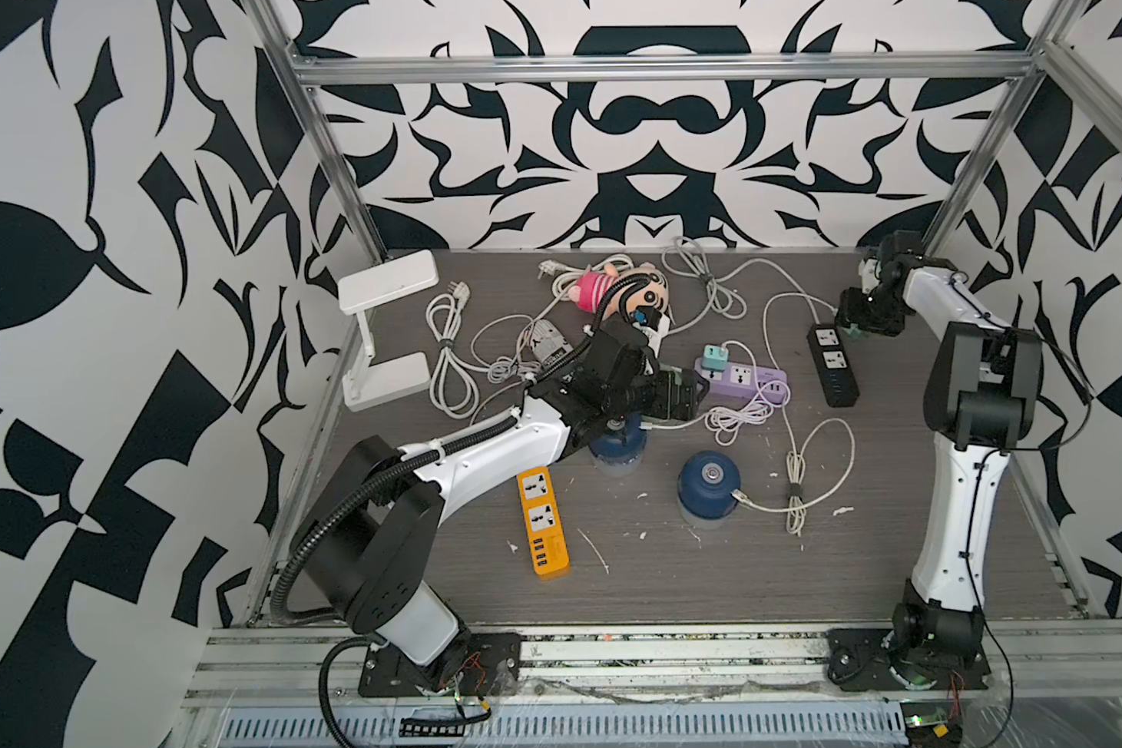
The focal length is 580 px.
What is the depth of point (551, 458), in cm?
60.9
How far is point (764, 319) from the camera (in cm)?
109.1
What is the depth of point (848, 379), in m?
1.009
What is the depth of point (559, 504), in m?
0.881
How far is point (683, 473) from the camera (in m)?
0.824
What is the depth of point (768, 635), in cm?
78.7
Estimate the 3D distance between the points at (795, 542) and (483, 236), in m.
0.836
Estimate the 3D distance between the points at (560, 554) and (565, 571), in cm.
2.5
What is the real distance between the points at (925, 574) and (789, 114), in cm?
74.2
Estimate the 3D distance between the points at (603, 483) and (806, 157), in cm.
69.7
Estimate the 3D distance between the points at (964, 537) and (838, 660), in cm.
24.7
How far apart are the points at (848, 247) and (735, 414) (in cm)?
52.6
